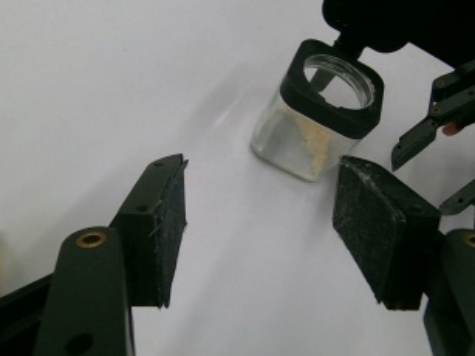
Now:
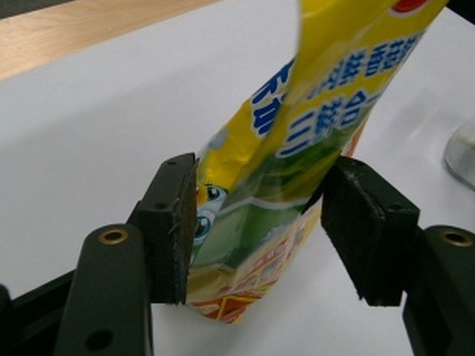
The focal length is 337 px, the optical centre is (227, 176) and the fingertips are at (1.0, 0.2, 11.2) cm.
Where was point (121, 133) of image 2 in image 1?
out of view
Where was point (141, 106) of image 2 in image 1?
out of view
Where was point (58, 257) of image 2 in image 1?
out of view
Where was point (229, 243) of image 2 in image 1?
out of view
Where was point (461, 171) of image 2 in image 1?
[269, 151]
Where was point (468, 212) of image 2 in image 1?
[275, 194]
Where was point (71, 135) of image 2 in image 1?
out of view
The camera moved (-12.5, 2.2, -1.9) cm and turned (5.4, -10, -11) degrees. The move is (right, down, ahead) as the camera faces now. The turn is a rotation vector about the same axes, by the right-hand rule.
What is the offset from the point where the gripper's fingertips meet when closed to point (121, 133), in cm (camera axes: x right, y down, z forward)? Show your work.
Same point in image 1: out of view, so can't triangulate
Depth by eye ≈ 23.6 cm
Right of the camera = (x − centre x) × depth ÷ focal length = (121 − 227) × 23.6 ÷ 337 = -7.4 cm
Down from the camera = (y − centre y) × depth ÷ focal length = (133 − 176) × 23.6 ÷ 337 = -3.0 cm
Offset = (right, down, depth) − fingertips = (-7.4, -3.0, 23.6) − (1.0, 0.2, 11.2) = (-8.4, -3.2, 12.4) cm
Between the fingers? no
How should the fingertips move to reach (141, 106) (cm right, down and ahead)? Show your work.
Same point in image 1: out of view, so can't triangulate
Depth by eye ≈ 25.5 cm
Right of the camera = (x − centre x) × depth ÷ focal length = (141 − 227) × 25.5 ÷ 337 = -6.5 cm
Down from the camera = (y − centre y) × depth ÷ focal length = (106 − 176) × 25.5 ÷ 337 = -5.3 cm
Offset = (right, down, depth) − fingertips = (-6.5, -5.3, 25.5) − (1.0, 0.2, 11.2) = (-7.5, -5.5, 14.3) cm
Between the fingers? no
